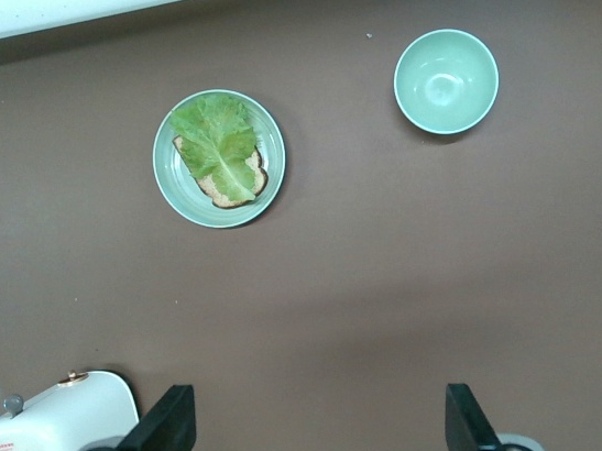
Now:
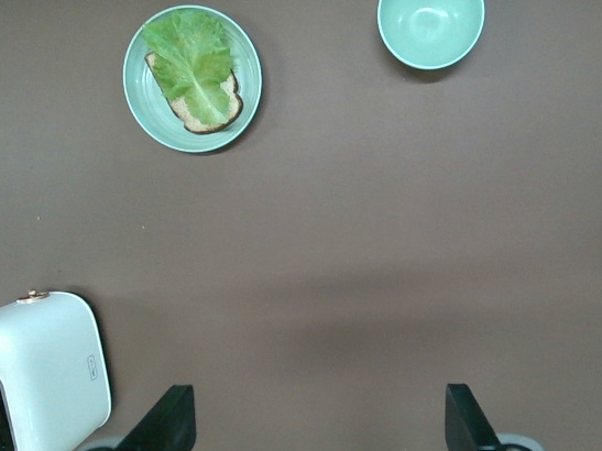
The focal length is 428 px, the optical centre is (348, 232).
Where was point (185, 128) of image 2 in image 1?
[213, 204]
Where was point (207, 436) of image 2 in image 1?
out of view
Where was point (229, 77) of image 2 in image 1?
[253, 153]
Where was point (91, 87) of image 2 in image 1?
[123, 171]
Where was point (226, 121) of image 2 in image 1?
[253, 196]
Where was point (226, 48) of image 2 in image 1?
[249, 127]
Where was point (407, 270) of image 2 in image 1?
[441, 329]
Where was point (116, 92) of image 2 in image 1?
[146, 174]
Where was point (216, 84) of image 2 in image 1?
[241, 160]
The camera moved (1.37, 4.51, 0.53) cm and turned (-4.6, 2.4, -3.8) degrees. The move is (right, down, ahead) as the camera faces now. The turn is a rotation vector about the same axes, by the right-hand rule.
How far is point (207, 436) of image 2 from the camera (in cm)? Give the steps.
Match in image 1: out of view, so can't triangulate
Estimated depth: about 69.8 cm
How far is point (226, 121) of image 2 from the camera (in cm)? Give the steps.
Match in image 1: (253, 196)
Lens distortion: small
With the camera's turn undone = (253, 196) rotated by (4.6, -2.4, 3.8) degrees = (237, 154)
Shift in y = 154 - 121 = 33 px
Pixels from centre = 154 - 232 = -78 px
Depth = (focal length * move down - pixels from centre * move ahead) / shift = (428 * 4.51 - (-78) * 0.53) / 33 = (1930.28 - (-41.34)) / 33 = 1971.62 / 33 = 59.7 cm
